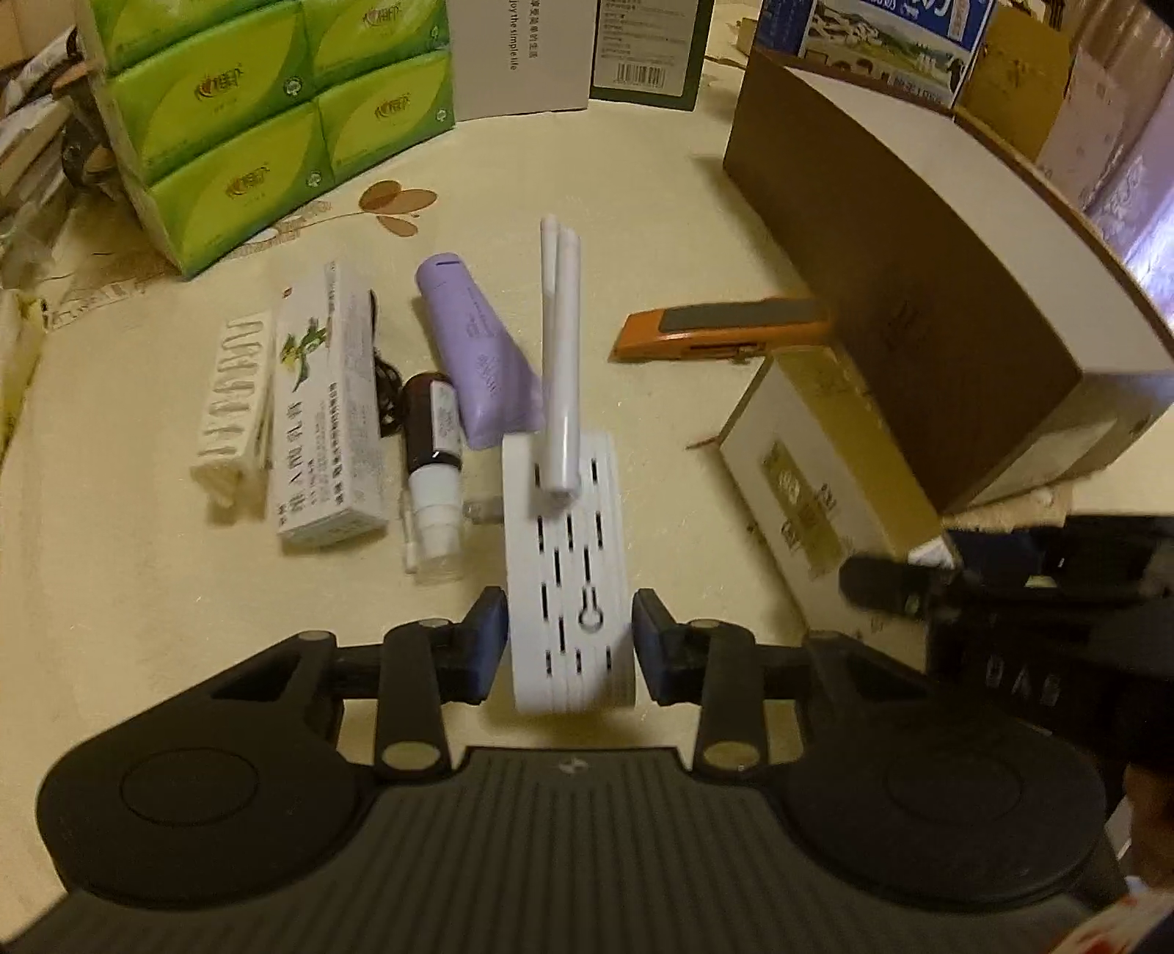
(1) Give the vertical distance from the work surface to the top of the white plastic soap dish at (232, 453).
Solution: 0.044 m
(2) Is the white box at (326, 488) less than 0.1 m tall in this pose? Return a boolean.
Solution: True
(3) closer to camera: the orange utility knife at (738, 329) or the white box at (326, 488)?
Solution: The white box
